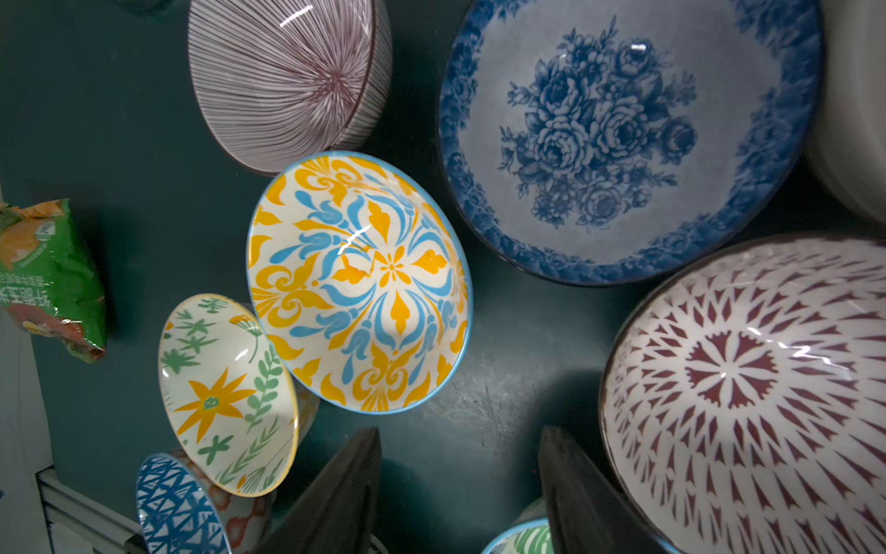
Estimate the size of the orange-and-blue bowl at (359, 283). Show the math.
Real size ≈ 12.9 cm
Edges: (288, 169), (432, 396)
Apparent size = √((432 − 288)² + (396 − 169)²) = 269 px
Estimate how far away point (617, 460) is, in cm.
12.1
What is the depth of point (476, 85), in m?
0.150
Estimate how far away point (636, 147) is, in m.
0.145
